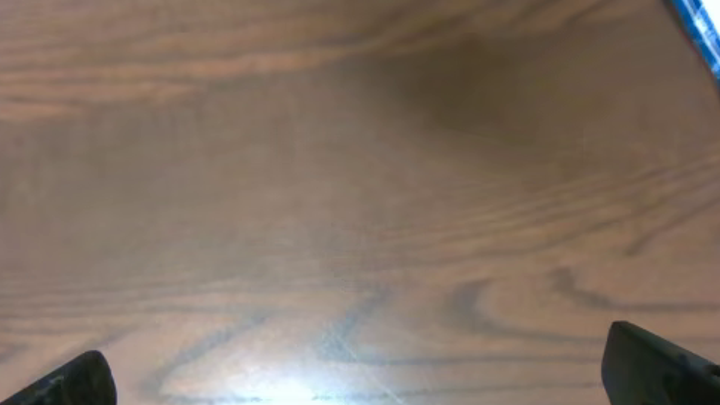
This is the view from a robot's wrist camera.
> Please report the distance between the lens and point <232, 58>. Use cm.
38.4 cm or so.
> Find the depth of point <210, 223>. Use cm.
Its depth is about 36.8 cm.
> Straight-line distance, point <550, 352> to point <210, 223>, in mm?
The distance is about 267 mm.
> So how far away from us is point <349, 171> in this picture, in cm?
Roughly 36.9 cm.
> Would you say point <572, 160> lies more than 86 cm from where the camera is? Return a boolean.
false
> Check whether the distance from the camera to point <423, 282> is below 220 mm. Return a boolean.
false
